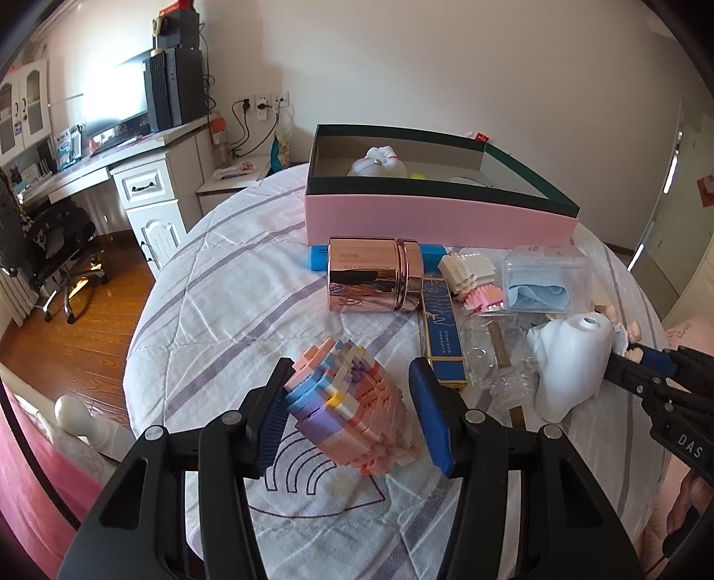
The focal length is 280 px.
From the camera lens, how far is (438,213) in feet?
0.68

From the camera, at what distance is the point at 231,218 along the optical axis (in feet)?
0.80

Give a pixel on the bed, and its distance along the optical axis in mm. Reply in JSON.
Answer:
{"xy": [214, 286], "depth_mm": 175}

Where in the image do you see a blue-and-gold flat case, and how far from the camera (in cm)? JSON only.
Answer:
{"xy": [440, 330], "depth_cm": 14.3}

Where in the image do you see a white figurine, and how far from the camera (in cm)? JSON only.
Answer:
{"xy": [377, 163], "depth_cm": 25.6}

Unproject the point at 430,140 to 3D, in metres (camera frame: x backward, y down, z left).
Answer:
(-0.366, -0.237, -0.124)

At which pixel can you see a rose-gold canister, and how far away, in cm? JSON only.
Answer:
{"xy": [375, 275], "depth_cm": 14.5}

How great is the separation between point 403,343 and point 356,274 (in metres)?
0.05

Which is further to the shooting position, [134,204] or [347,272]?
[134,204]

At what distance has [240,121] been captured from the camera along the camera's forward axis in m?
1.09

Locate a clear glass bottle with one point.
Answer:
(496, 357)

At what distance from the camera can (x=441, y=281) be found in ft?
0.57

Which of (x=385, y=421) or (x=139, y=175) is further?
(x=139, y=175)

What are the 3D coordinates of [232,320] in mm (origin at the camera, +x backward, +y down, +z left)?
(-156, 16, 72)

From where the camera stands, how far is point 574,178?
1.33 m

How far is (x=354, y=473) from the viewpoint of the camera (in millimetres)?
98

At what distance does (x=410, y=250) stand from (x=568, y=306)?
10.2cm

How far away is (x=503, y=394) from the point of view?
0.374ft

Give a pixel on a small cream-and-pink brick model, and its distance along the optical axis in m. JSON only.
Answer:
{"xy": [473, 279], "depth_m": 0.168}

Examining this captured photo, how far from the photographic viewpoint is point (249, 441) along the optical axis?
67mm

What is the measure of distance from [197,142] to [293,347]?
1188 mm

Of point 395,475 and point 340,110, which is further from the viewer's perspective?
point 340,110

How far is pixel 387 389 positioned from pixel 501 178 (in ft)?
1.26
